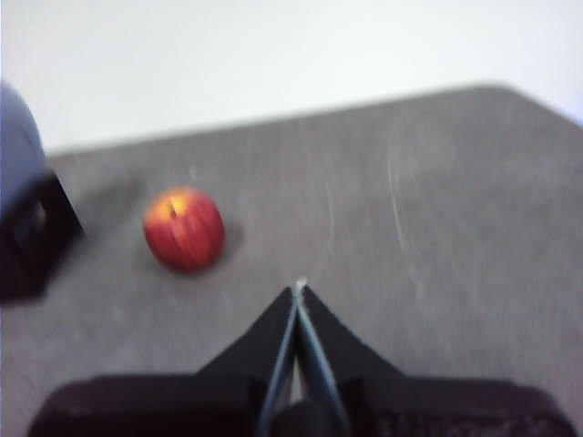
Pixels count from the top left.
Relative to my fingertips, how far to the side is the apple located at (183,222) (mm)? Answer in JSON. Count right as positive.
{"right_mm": -104}
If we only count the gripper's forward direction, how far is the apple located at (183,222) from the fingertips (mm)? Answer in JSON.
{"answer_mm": 230}
